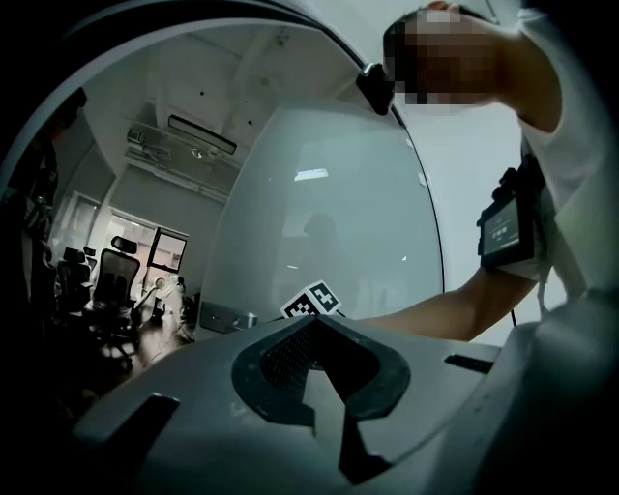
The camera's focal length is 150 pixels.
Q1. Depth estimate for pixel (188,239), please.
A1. roughly 265.9 centimeters

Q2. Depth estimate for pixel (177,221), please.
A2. roughly 254.9 centimeters

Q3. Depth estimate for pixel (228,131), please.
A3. roughly 213.7 centimeters

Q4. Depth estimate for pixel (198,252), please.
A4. roughly 276.4 centimeters

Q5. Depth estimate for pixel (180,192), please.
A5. roughly 258.5 centimeters

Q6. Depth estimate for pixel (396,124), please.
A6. roughly 80.4 centimeters

